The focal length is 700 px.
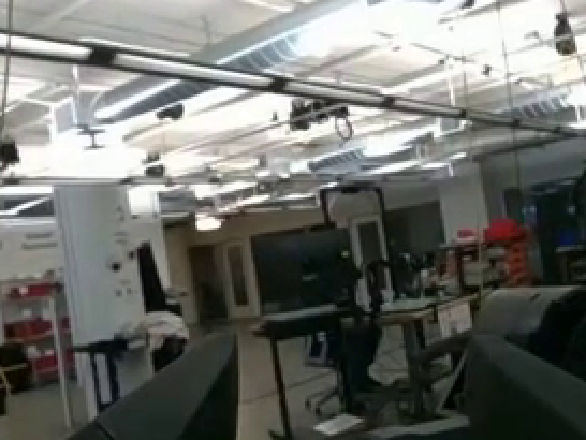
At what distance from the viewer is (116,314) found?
5.478 metres

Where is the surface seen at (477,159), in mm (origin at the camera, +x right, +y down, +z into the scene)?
(1467, -475, 5557)

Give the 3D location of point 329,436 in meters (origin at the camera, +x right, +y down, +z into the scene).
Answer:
(0.230, 1.377, 4.372)

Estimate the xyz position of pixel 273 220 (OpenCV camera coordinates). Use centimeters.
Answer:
(-16.1, 0.4, 574.6)

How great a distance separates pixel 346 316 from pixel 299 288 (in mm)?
350

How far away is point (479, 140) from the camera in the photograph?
18.204 ft

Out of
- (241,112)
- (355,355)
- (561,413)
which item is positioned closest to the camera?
(561,413)

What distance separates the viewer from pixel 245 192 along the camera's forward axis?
5637mm

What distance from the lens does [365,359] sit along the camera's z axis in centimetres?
461.2

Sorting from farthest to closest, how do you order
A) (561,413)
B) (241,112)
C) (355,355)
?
(241,112)
(355,355)
(561,413)

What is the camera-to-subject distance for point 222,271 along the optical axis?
5695mm

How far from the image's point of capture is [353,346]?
15.026 feet

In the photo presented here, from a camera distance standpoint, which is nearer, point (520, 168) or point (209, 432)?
point (209, 432)

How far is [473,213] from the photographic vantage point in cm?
557.4

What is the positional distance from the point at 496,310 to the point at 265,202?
210.10 inches

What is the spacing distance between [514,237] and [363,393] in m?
1.761

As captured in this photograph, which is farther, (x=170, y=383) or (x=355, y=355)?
(x=355, y=355)

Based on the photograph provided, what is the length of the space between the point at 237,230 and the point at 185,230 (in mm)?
427

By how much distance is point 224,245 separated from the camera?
5702mm

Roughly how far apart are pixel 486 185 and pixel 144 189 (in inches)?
107.51

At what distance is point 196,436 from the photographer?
76 millimetres

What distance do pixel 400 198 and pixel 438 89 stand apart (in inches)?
35.96
